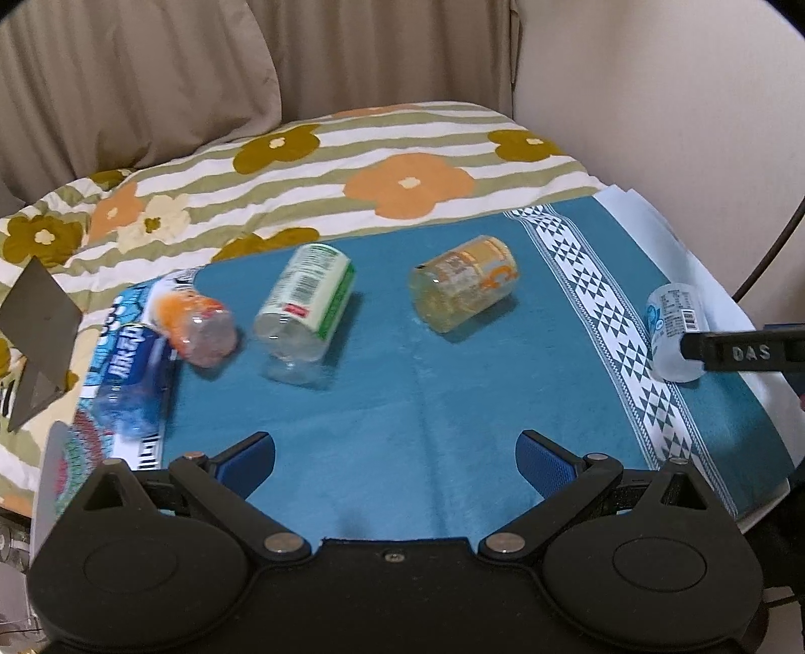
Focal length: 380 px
Prompt: If the blue printed package had been mistakenly moved to exactly where the orange-labelled cup at (466, 282) is, which way would it need to go back in the image, right or left?
Response: Left

Prompt: Sweeping the blue printed package closer to the green-labelled cup at (307, 307): fingers go on which side of the blue printed package, left or right, in the camera view?
Response: Left

Prompt: Suppose a coordinate system puts the orange-pink cup at (202, 327) at a higher x than the orange-labelled cup at (466, 282). Toward which image side, left or right, does x increase?
Response: Left

